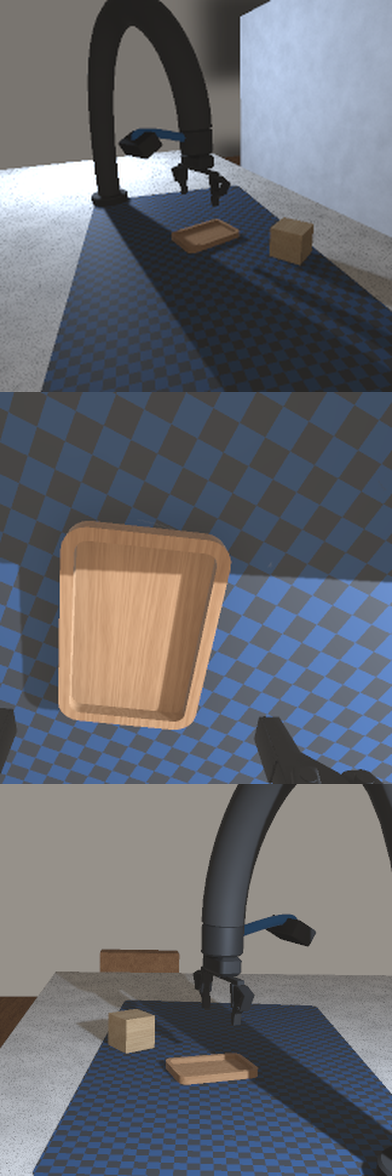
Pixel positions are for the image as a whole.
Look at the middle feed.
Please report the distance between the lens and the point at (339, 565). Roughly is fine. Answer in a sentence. Looking through the camera, the point at (339, 565) is about 20 cm away.
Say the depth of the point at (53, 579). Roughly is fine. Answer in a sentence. In camera coordinates, the point at (53, 579) has a depth of 18 cm.
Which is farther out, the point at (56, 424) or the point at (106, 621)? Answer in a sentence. Between the point at (106, 621) and the point at (56, 424), the one that lies farther from the camera is the point at (106, 621).
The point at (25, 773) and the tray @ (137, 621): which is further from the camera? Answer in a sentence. Between the point at (25, 773) and the tray @ (137, 621), the object deeper in the scene is the point at (25, 773).
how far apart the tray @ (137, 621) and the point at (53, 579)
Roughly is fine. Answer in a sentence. A straight line from the tray @ (137, 621) to the point at (53, 579) would be 5 cm long.
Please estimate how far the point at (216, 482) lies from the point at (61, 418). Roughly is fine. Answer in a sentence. The direct distance between the point at (216, 482) and the point at (61, 418) works out to 7 cm.
